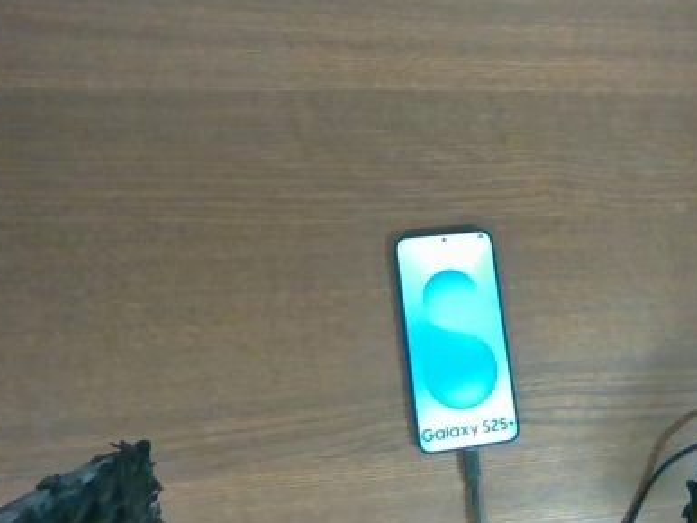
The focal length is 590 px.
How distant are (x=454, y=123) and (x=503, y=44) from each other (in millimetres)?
86

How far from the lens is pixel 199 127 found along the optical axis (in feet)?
1.502

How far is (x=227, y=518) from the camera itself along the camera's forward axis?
1.322 ft

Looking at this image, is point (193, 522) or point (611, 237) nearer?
point (193, 522)

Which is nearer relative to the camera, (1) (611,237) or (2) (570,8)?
(1) (611,237)

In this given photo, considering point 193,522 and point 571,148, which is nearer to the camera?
point 193,522

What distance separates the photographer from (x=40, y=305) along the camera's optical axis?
1.403 feet

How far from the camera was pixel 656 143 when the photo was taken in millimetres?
471

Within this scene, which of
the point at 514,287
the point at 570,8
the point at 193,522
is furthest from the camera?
the point at 570,8

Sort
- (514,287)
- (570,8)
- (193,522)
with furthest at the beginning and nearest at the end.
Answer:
1. (570,8)
2. (514,287)
3. (193,522)

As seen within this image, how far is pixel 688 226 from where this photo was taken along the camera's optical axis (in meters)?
0.458

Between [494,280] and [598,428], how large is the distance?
0.459 feet

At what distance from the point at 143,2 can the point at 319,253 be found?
23.4cm

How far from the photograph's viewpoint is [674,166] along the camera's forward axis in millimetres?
468

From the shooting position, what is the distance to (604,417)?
1.392 feet

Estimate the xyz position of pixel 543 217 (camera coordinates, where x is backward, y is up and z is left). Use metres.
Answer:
(-0.455, 0.036, -0.156)

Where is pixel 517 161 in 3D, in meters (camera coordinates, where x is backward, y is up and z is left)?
(-0.463, 0.081, -0.137)

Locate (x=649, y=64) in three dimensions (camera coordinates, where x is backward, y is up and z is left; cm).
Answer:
(-48.6, 17.4, -26.4)

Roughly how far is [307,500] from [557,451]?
0.611 ft

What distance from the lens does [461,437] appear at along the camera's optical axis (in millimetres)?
413

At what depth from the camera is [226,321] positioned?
1.410 ft

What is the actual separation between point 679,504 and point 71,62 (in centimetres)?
56.5
